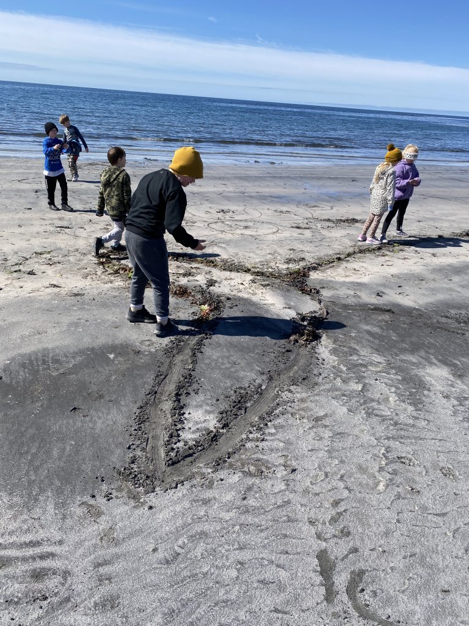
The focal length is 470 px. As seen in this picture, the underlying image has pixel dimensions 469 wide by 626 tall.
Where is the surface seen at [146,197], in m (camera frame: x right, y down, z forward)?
(-0.87, -1.14, 4.66)

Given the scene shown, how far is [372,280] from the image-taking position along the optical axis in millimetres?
7355

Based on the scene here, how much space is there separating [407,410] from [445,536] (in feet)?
4.59

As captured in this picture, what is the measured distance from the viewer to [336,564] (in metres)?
2.72

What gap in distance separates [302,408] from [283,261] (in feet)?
13.3

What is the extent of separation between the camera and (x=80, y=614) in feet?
7.75

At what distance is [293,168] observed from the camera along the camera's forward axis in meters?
19.9

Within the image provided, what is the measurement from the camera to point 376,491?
3268 mm

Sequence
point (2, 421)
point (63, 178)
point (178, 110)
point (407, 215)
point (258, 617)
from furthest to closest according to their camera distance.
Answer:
point (178, 110), point (407, 215), point (63, 178), point (2, 421), point (258, 617)

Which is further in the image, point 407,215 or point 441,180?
point 441,180

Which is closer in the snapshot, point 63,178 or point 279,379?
point 279,379

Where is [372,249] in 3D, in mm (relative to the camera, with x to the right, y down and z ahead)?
(2624, -1199, 8914)

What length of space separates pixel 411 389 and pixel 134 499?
285 cm

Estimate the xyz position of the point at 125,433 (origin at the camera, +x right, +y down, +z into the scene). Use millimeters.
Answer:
(-862, 949, 3717)

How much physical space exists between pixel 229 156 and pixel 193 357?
20.1m

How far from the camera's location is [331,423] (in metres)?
3.95

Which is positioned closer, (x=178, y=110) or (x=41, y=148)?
(x=41, y=148)

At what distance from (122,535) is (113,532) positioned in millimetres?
62

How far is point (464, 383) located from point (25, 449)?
13.5ft

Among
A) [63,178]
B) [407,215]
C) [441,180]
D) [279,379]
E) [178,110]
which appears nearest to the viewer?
[279,379]

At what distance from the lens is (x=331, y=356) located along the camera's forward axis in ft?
16.7

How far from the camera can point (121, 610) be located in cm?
240

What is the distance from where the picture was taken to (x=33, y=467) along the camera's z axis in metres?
3.28
